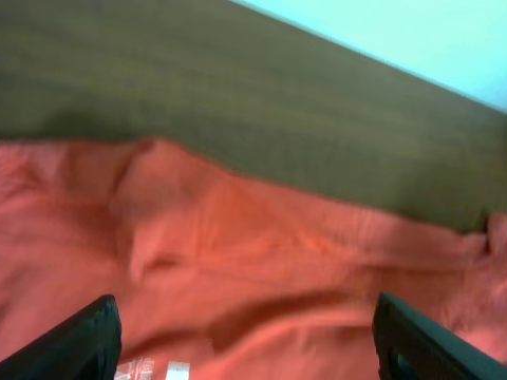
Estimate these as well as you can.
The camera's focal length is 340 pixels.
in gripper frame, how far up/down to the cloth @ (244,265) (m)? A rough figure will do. down: 0.11
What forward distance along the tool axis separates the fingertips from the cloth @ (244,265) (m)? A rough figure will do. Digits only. 0.16
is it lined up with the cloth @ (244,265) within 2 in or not No.
